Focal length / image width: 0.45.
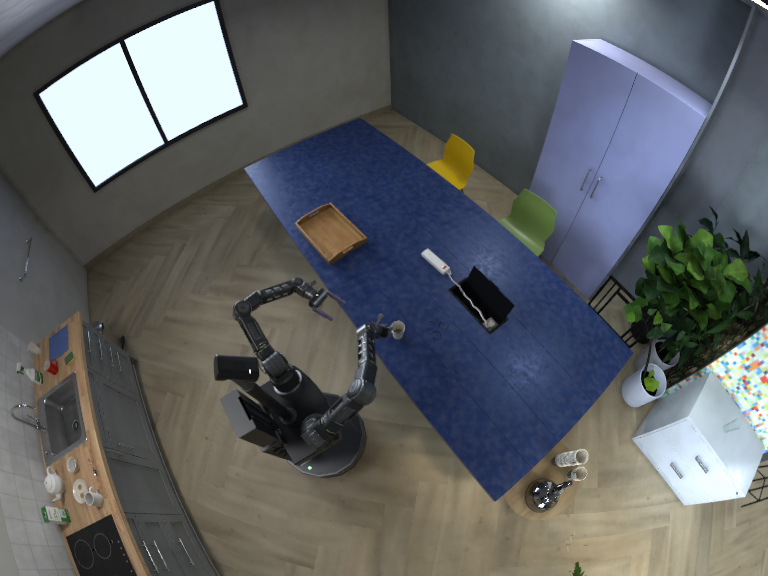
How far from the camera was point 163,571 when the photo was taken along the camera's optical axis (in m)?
1.23

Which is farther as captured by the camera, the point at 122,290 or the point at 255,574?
the point at 122,290

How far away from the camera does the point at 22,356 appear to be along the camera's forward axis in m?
1.60

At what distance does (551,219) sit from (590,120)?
840 millimetres

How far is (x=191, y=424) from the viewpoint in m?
2.40

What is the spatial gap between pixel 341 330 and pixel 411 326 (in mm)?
982

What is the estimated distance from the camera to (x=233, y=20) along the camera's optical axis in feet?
8.51

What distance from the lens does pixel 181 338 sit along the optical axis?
9.263 ft

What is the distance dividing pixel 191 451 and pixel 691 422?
11.998 feet

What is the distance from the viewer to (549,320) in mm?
1974

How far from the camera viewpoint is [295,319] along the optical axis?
9.516 ft

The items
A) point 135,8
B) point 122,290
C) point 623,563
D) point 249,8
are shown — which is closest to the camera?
point 623,563

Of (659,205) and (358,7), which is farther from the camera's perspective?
(358,7)

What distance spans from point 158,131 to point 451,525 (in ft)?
14.85

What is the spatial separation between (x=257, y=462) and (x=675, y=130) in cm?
360.0

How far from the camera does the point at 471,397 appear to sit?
1755 mm

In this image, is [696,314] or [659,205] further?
[659,205]

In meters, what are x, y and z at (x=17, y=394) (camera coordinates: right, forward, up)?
(-2.555, 1.372, -0.742)

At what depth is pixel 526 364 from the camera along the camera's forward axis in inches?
72.19

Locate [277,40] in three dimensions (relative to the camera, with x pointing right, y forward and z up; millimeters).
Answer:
(-1177, 3053, 2734)

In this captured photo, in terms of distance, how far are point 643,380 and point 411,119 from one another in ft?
13.89

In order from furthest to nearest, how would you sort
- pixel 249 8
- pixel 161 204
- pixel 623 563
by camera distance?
pixel 161 204, pixel 249 8, pixel 623 563

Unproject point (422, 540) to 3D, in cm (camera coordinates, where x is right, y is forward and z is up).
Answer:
(26.1, 192.8, -171.5)
